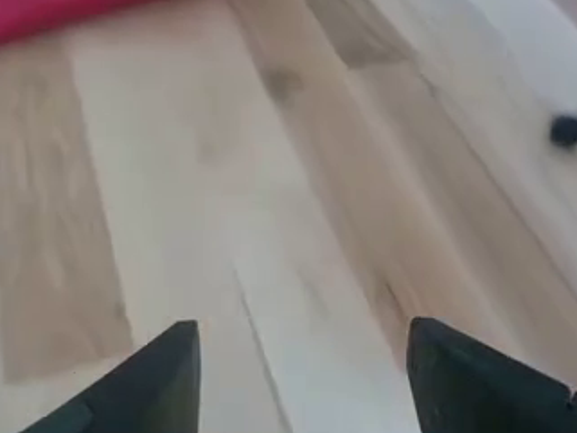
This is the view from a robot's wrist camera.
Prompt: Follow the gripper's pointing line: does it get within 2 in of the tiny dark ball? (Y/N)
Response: N

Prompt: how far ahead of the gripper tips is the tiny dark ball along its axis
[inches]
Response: around 6.4 in

